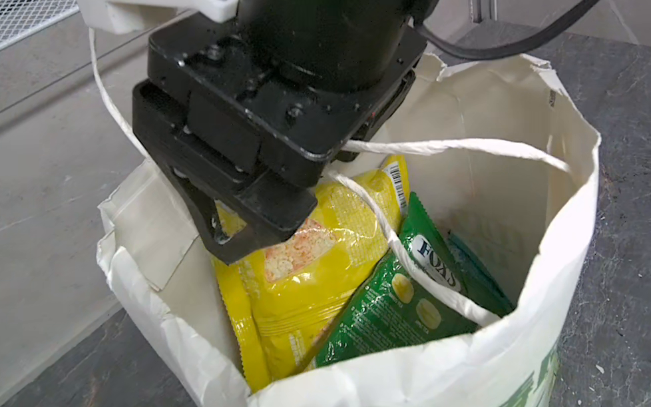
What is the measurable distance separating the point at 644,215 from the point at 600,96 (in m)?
0.198

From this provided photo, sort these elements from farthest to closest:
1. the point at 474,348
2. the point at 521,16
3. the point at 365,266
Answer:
the point at 521,16 → the point at 365,266 → the point at 474,348

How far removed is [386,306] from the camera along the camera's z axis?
0.810ft

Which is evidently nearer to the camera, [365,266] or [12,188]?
[365,266]

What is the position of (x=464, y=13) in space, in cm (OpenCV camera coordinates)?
(25.5, -32.4, 79.0)

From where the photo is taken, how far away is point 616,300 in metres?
0.366

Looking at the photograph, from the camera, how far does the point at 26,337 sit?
518mm

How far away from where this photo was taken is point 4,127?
43.7 centimetres

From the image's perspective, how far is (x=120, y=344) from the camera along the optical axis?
499mm

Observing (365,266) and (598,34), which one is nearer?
(365,266)

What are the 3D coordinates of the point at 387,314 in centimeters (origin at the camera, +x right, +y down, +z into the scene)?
(3.5, 5.7, 24.7)

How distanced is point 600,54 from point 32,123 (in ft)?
2.298

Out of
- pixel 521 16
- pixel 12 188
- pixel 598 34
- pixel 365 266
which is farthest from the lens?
pixel 521 16

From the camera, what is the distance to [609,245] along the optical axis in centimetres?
40.2

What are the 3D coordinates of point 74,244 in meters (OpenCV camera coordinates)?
(-0.272, 0.041, 0.513)

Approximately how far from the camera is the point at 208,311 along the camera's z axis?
26.5 centimetres

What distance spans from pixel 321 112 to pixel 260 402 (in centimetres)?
8.3

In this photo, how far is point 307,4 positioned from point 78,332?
0.518 m

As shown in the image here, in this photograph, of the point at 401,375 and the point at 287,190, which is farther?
the point at 287,190

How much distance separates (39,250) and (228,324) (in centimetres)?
32.4

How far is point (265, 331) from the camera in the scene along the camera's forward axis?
0.879 ft

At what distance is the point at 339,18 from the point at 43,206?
17.89 inches

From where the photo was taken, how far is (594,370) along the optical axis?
1.100 feet
